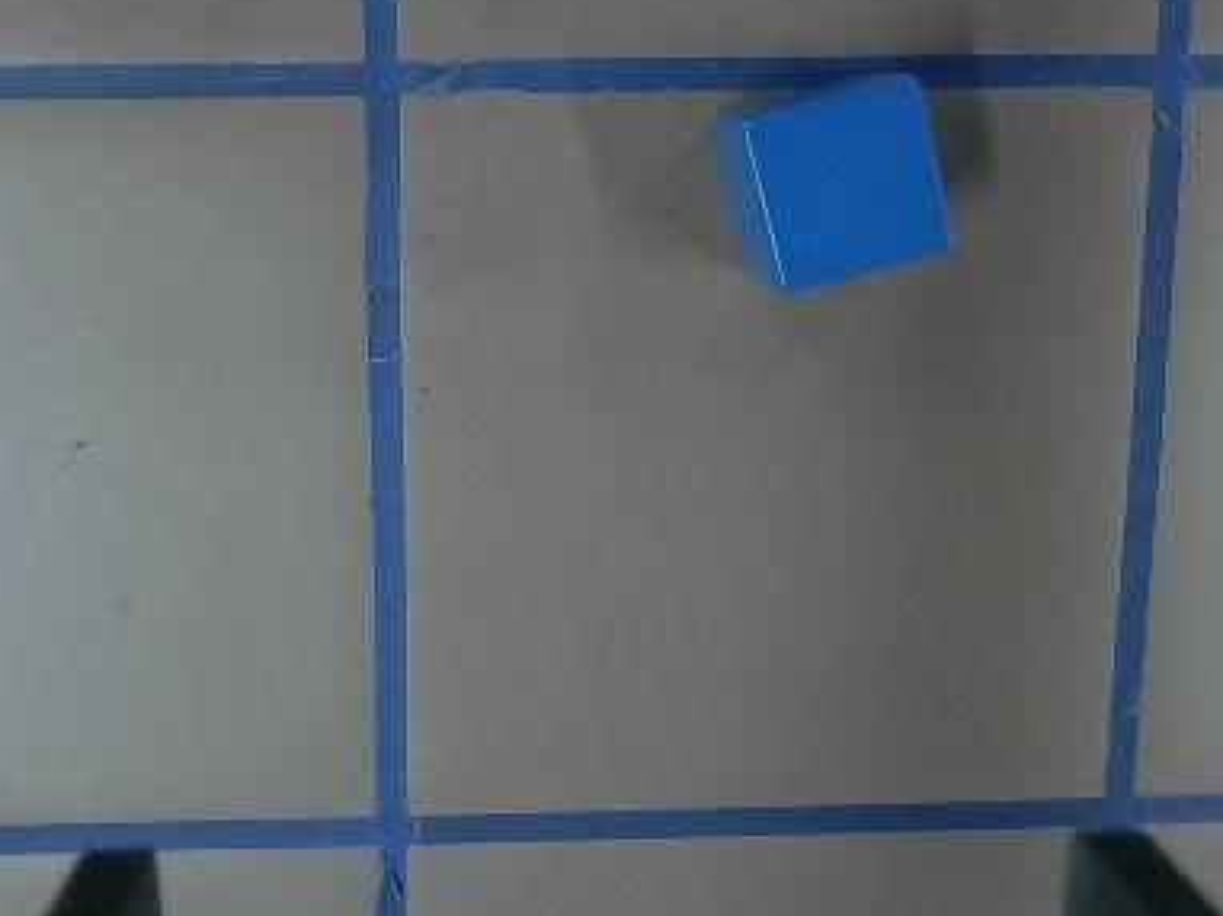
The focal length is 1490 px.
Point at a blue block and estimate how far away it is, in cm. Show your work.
Location: (830, 174)
Endpoints: (811, 94), (858, 274)
Span in pixels = sqrt((858 - 811)^2 + (274 - 94)^2) = 186 px
True span ≈ 5.0 cm
Depth = focal length * true span / span in pixels = 1490 * 5.0 / 186 = 40.1 cm
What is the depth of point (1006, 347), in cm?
46.3
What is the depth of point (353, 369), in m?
0.457
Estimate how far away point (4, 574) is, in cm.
46.4
